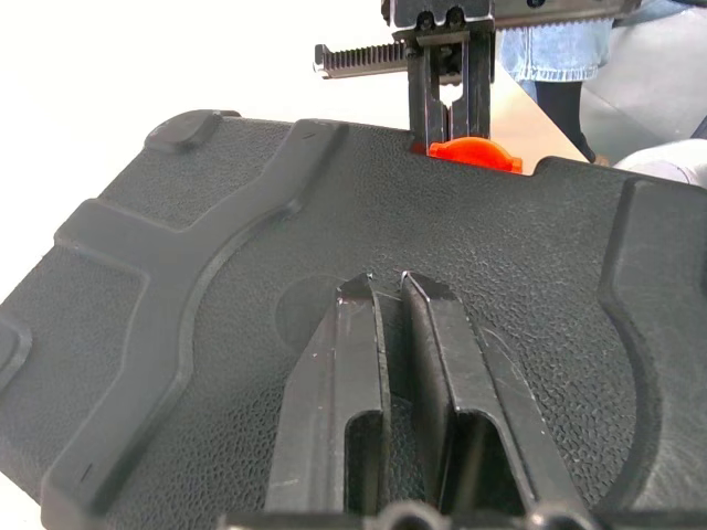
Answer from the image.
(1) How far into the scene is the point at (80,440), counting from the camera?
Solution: 10.0 cm
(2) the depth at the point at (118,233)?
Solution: 14.8 cm
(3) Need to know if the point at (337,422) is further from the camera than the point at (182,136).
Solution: no
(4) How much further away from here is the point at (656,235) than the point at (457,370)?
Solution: 4.5 cm
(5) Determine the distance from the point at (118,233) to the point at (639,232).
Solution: 15.7 cm
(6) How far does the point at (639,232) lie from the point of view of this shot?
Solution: 11.1 cm
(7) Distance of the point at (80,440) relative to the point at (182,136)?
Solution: 10.7 cm
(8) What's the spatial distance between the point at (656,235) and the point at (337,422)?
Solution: 9.9 cm
